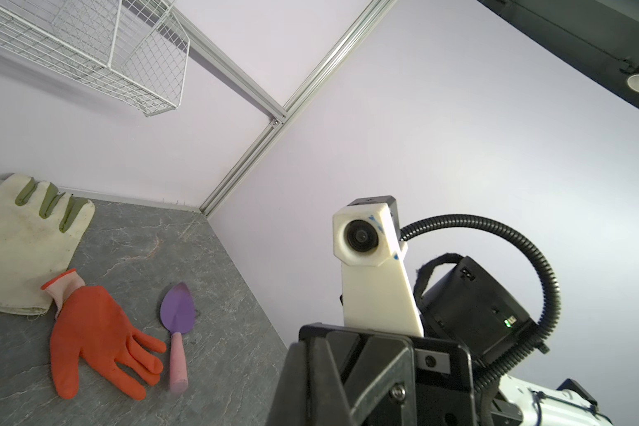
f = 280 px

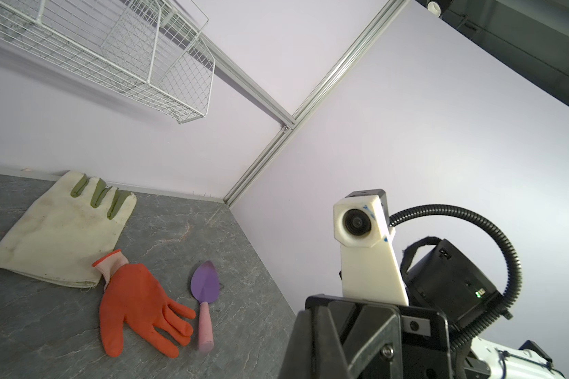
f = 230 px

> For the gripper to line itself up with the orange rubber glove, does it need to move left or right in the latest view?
left
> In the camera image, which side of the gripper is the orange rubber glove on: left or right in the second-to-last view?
left
